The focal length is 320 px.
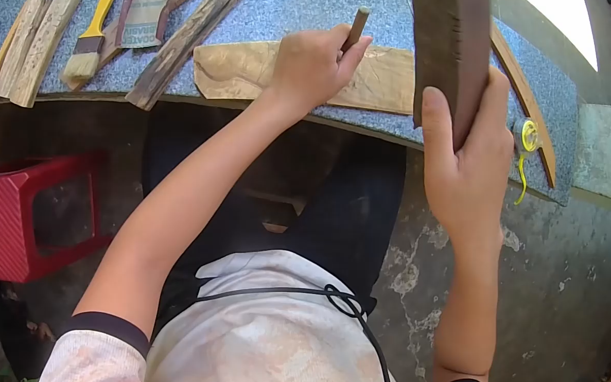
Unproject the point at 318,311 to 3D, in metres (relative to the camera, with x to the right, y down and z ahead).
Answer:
(0.021, 0.158, 0.401)

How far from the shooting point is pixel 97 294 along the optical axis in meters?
0.243

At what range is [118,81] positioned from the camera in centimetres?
37.4

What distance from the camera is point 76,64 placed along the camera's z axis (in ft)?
1.042

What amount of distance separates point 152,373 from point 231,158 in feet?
0.986

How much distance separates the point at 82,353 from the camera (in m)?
0.182

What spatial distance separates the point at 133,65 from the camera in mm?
376

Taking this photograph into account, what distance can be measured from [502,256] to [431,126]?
1718 mm

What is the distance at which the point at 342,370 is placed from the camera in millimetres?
303

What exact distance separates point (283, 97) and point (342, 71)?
8.0cm

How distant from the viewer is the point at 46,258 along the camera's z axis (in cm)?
59.1

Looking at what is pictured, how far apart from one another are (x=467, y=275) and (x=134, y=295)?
320mm

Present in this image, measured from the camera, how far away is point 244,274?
17.12 inches

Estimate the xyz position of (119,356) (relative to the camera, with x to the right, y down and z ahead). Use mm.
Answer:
(-151, 135, 201)

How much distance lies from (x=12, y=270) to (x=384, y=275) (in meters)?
1.301

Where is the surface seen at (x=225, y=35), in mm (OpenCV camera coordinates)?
(-100, -224, 400)

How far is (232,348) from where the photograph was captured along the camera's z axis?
1.001 feet
